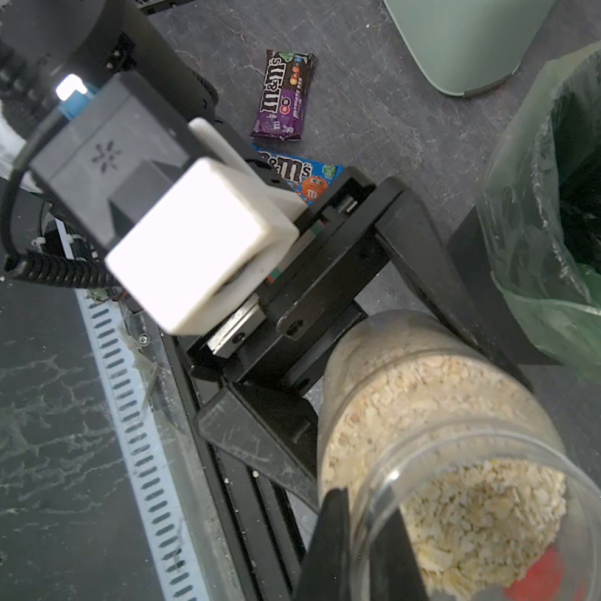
breadth of the purple candy packet: 53 mm
the purple candy packet length estimate: 108 mm
the purple candy packet z-depth: 503 mm
the jar located at (462, 415) range from camera: 102 mm
